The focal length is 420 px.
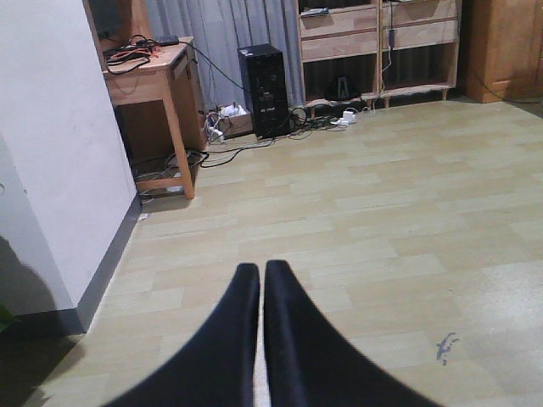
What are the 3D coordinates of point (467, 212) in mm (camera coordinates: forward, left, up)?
(1842, -900, -114)

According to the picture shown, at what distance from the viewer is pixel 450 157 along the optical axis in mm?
2377

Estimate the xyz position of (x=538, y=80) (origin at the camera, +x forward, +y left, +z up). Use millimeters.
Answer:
(3094, -2028, 774)

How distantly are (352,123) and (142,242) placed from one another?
1.844 meters

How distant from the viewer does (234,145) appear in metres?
3.016

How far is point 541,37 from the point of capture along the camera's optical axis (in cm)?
296.7

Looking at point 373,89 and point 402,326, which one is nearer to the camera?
point 402,326

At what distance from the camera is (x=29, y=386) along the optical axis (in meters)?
1.114

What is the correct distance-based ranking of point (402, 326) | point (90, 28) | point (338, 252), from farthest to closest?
point (90, 28)
point (338, 252)
point (402, 326)

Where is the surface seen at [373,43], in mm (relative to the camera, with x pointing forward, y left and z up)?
(3087, -823, 1046)

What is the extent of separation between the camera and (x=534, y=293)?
1360 mm

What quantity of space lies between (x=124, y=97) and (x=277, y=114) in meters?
1.205

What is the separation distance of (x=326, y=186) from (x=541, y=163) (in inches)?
43.40

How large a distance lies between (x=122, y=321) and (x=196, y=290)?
275 millimetres

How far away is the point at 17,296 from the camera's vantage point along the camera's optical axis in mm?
1362

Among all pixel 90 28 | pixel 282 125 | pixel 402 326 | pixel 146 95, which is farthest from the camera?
pixel 282 125

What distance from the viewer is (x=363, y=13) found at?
299.8cm

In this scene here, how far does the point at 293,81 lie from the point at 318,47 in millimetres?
516

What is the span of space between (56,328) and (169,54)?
1.471 meters

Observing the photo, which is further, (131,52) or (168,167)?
(168,167)

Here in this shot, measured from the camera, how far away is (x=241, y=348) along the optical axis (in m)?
0.075

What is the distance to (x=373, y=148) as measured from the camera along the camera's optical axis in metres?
2.623

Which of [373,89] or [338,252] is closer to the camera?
[338,252]
